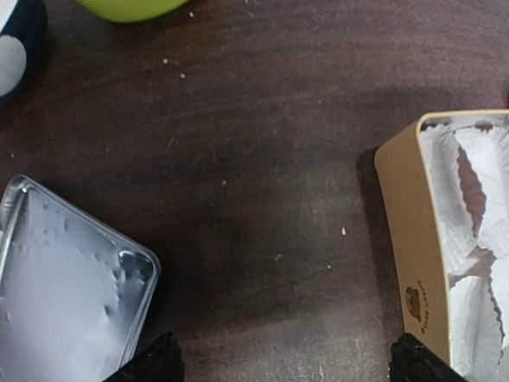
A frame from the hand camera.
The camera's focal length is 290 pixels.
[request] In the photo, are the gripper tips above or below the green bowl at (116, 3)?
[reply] Below.
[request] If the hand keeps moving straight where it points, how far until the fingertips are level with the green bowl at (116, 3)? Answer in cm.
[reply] About 9.1 cm.
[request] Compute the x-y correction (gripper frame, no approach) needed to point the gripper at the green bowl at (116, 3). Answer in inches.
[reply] 3.8 in to the left / 5.5 in up.
